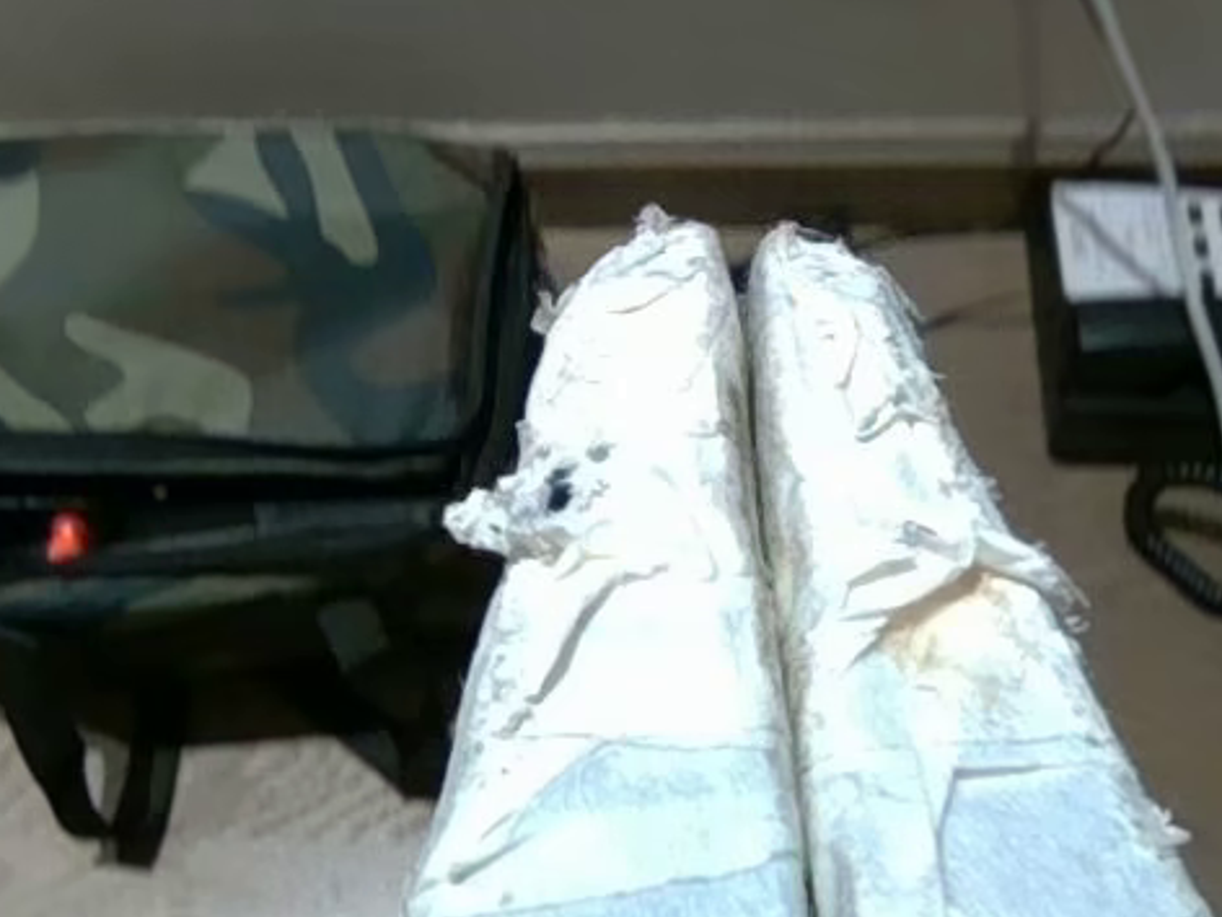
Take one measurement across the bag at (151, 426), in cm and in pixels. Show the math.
Physical span ~ 34.6 cm
Edge pixels: (151, 135), (151, 861)
Apparent span = 861 - 135 = 726 px
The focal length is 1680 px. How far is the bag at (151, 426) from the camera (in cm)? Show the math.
Depth = focal length * physical span / apparent span = 1680 * 34.6 / 726 = 80.1 cm
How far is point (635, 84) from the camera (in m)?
0.912
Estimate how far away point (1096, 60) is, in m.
0.888
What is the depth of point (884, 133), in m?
0.935
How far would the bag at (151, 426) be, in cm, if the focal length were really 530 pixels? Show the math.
Depth = focal length * physical span / apparent span = 530 * 34.6 / 726 = 25.3 cm
